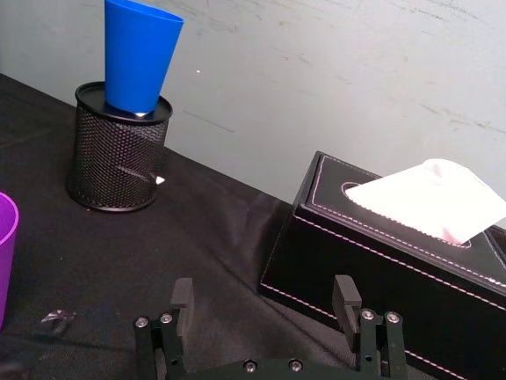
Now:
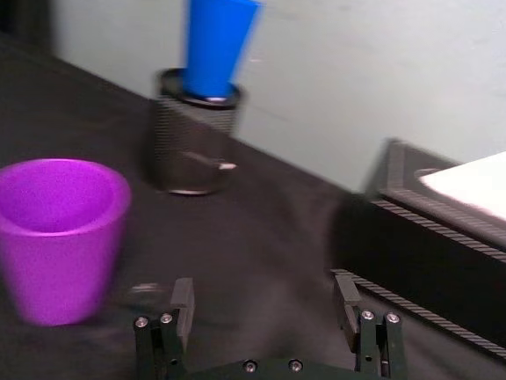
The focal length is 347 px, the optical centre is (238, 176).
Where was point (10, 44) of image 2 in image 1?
out of view
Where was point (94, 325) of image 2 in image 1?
out of view
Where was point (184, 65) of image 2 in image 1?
[105, 80]
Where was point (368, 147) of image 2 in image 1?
[308, 157]
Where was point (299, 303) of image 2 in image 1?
[225, 320]
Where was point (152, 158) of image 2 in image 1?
[76, 175]
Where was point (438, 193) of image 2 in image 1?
[358, 206]
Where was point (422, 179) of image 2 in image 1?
[345, 192]
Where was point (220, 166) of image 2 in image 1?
[150, 181]
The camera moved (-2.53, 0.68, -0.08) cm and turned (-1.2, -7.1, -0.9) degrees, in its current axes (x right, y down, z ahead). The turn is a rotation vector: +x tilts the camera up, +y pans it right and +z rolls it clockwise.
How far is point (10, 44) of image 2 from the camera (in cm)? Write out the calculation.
Match in image 1: out of view, so can't triangulate
Depth by eye ≈ 54.7 cm
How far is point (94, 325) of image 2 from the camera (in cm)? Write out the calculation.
Match in image 1: out of view, so can't triangulate
Depth by eye ≈ 20.6 cm
